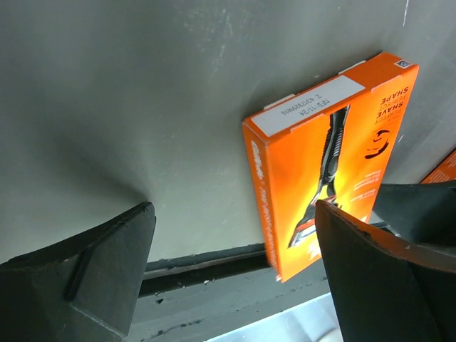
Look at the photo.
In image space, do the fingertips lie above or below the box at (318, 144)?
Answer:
below
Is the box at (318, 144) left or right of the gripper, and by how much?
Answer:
1.8 inches to the right
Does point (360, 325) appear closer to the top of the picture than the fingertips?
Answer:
no
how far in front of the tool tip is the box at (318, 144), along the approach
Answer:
1.0 inches
